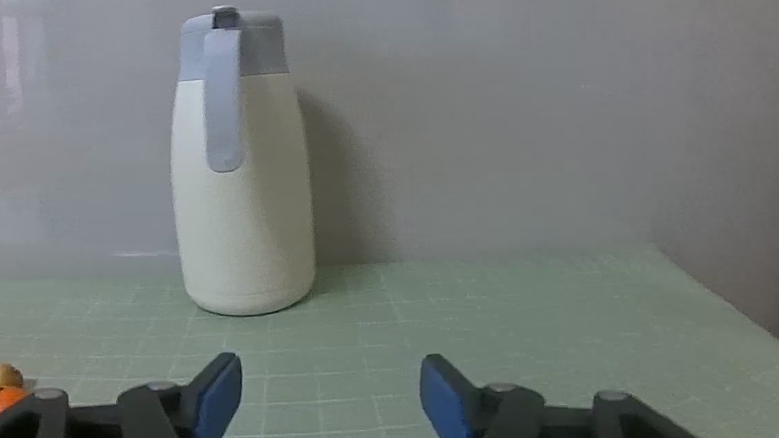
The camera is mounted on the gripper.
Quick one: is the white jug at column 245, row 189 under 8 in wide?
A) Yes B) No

A

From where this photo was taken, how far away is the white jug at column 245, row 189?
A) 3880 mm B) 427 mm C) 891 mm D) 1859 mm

B

